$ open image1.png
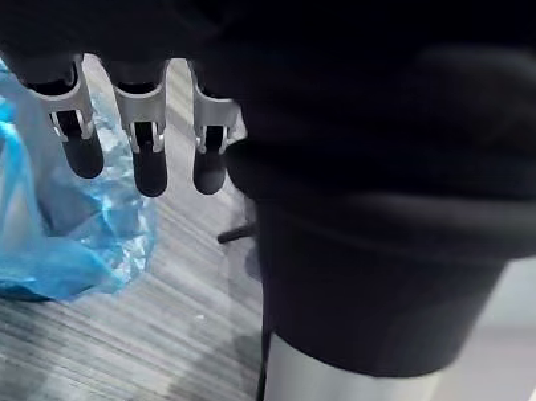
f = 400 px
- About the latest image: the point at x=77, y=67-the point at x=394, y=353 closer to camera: the point at x=394, y=353
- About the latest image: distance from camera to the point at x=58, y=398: 53cm
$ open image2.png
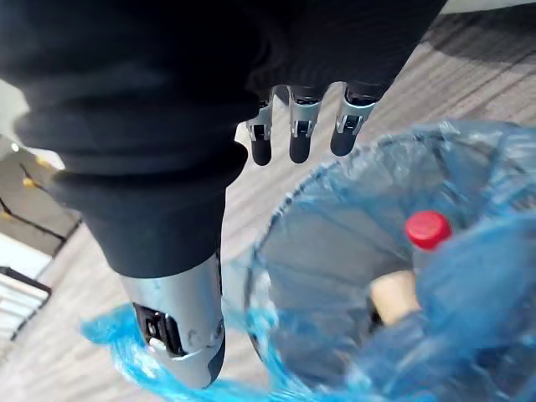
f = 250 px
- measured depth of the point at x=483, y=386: 13cm
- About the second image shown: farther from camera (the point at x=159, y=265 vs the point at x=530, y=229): the point at x=530, y=229
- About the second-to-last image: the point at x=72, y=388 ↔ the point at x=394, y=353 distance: 62cm
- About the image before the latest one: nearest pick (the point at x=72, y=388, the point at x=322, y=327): the point at x=322, y=327
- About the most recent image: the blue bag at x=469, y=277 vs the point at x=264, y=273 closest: the blue bag at x=469, y=277
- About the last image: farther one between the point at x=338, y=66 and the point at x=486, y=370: the point at x=486, y=370
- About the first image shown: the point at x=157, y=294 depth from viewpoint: 67cm
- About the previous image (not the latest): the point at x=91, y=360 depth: 57cm
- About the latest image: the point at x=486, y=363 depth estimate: 13cm
